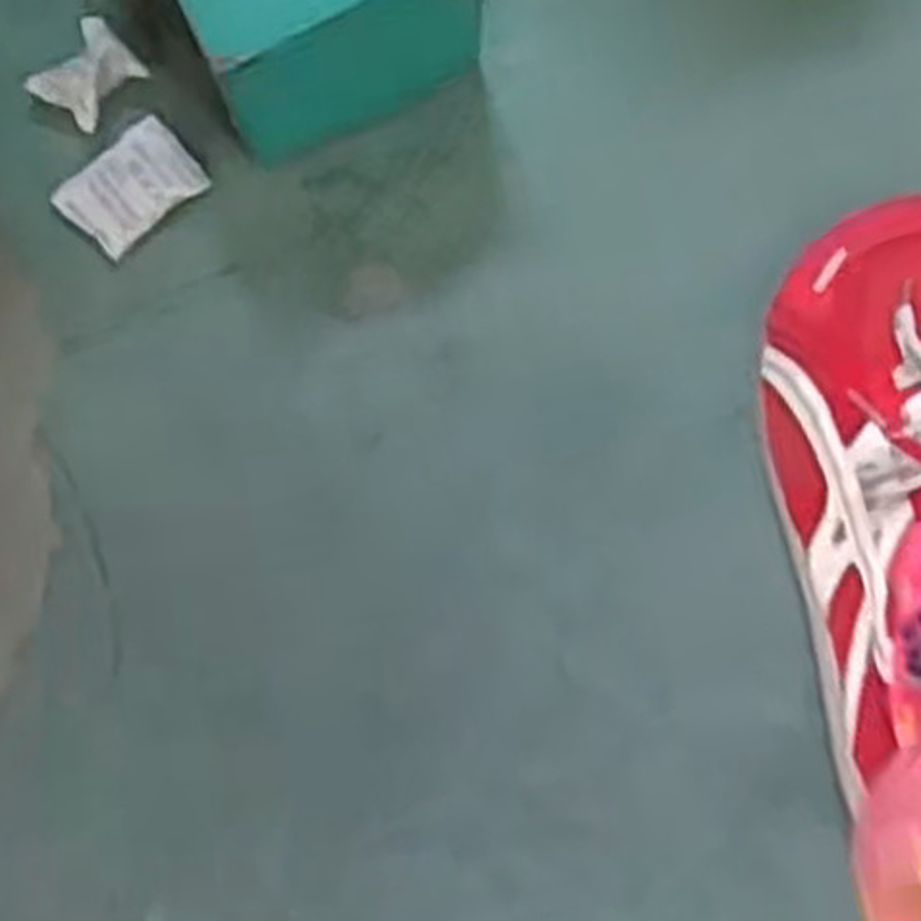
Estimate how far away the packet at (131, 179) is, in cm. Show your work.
Edges: (75, 228), (180, 140)
Real size ≈ 5.5 cm
Apparent size = √((180 − 75)² + (228 − 140)²) = 137 px
Focal length ≈ 1480 px
Depth = focal length × real size / apparent size = 1480 × 5.5 / 137 = 59.4 cm
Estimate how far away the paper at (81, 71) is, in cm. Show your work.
Edges: (106, 20), (31, 95)
Real size ≈ 4.3 cm
Apparent size = √((106 − 31)² + (95 − 20)²) = 106 px
Depth = focal length × real size / apparent size = 1480 × 4.3 / 106 = 60.0 cm
